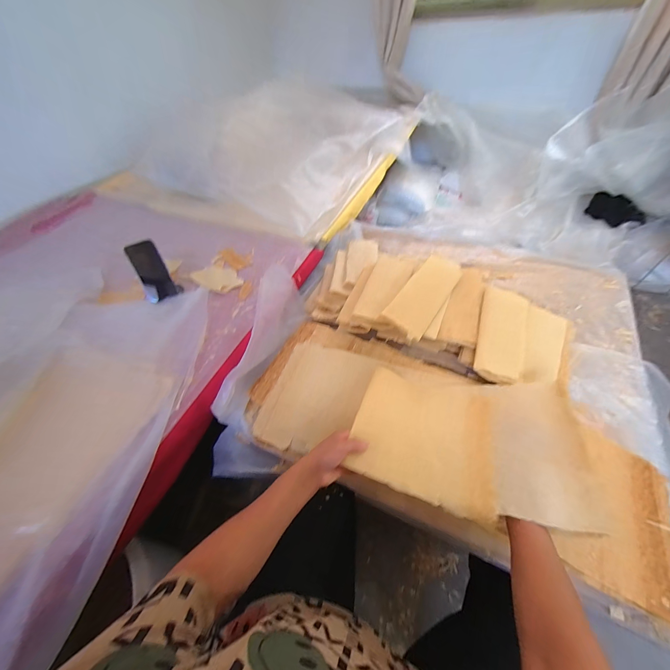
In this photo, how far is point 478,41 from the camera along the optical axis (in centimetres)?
166.4

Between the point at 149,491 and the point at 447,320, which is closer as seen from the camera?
the point at 149,491

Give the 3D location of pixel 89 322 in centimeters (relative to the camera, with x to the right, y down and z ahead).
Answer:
(-62.3, -3.2, 73.8)

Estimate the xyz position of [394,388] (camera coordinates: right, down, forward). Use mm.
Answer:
(131, 117, 639)

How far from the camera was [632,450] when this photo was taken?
601 millimetres

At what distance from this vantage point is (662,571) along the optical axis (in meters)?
0.47

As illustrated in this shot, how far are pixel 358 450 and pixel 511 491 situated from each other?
0.830ft

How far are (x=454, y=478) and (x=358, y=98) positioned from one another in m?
1.96

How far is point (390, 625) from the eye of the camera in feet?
2.63

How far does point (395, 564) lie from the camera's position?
893 millimetres

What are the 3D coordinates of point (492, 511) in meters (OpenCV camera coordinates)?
(0.243, 0.272, 0.448)

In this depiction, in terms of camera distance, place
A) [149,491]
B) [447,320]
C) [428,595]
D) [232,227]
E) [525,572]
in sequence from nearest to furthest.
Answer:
1. [525,572]
2. [149,491]
3. [447,320]
4. [428,595]
5. [232,227]

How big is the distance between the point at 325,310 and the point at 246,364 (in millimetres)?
314

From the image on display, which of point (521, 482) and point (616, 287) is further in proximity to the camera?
point (616, 287)

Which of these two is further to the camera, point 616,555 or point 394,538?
point 394,538

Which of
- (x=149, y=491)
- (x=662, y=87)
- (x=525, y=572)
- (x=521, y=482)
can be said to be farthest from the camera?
(x=662, y=87)

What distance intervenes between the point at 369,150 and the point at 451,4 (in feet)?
3.55

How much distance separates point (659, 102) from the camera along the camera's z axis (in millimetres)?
1474

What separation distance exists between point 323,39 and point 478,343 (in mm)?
2146

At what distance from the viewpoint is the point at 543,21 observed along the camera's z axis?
60.76 inches

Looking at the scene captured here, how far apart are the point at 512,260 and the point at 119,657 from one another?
125.5cm

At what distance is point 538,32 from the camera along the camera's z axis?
158.0cm

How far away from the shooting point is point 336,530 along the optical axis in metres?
0.59
